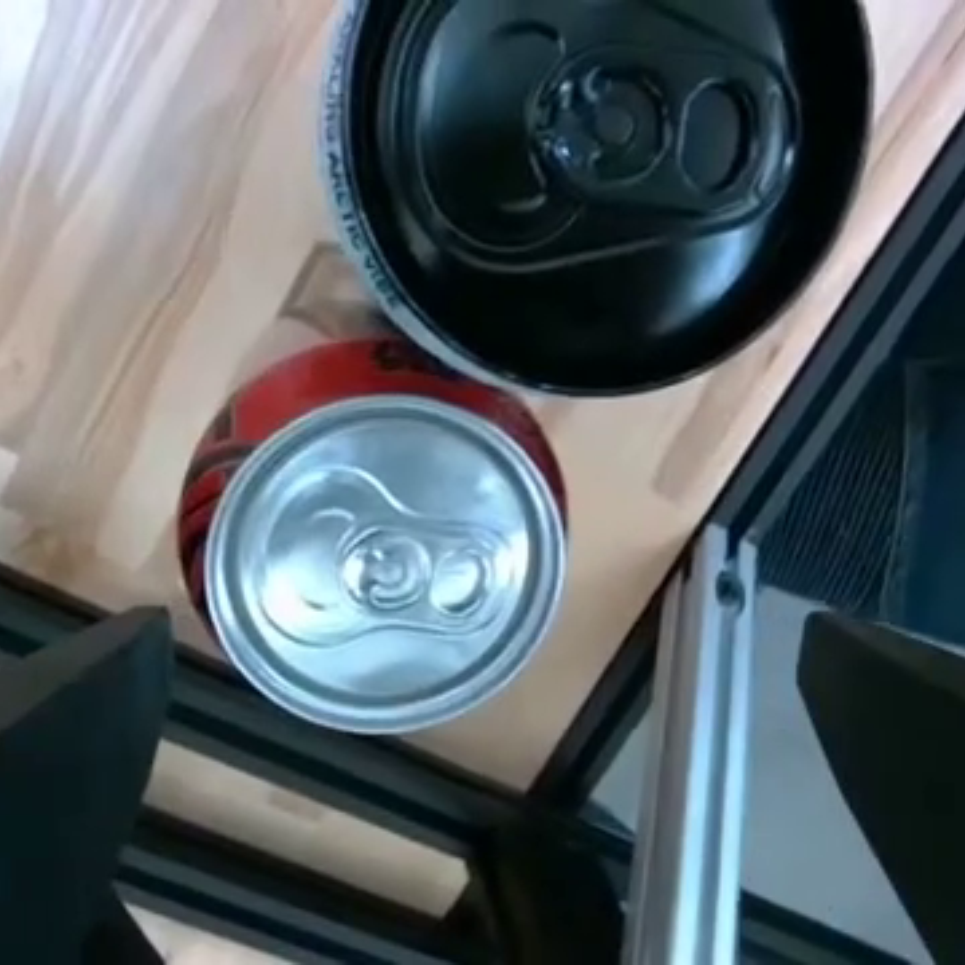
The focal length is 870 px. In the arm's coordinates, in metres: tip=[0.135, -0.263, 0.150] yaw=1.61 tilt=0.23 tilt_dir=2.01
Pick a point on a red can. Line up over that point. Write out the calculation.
Red can: at (373, 558)
Spot straight below the gripper: (443, 582)
Offset right in the image ~ -0.011 m
Offset up in the image ~ 0.004 m
Image right, in the arm's axes = (cos(yaw), sin(yaw)) = (cos(1.61), sin(1.61)) = (-0.039, 0.999)
Image up, in the arm's axes = (-sin(yaw), cos(yaw)) = (-0.999, -0.039)
Move = offset right * image right + offset up * image up = -0.011 * (-0.039, 0.999) + 0.004 * (-0.999, -0.039) = (-0.004, -0.011) m
New position = tip + move = (0.135, -0.263) + (-0.004, -0.011) = (0.131, -0.274) m
Length of the move = sqrt((-0.004)**2 + (-0.011)**2) = 0.012 m
Lined up to begin with (within 0.02 m)? 0.012 < 0.02, so yes
